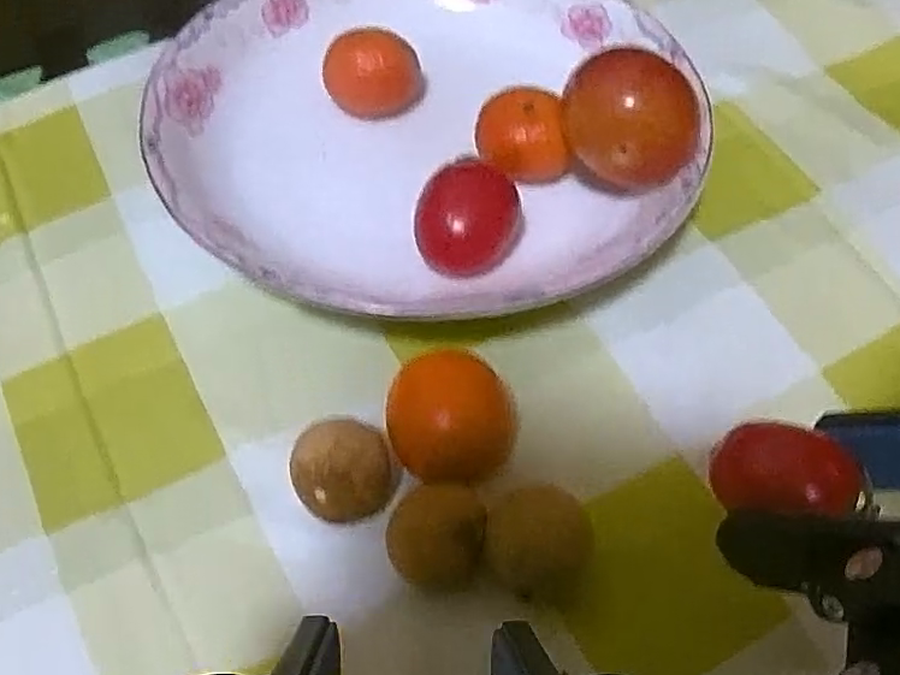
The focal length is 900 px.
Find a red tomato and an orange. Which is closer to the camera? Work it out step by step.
Red tomato: at (467, 211), depth ≈ 24.5 cm
Orange: at (446, 412), depth ≈ 22.0 cm
Comparison: 22.0 < 24.5
Closer to the camera: orange
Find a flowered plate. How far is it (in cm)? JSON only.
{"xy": [292, 189], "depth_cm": 27.8}
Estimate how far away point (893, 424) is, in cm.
16.6
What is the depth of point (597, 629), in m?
0.218
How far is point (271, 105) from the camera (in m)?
0.293
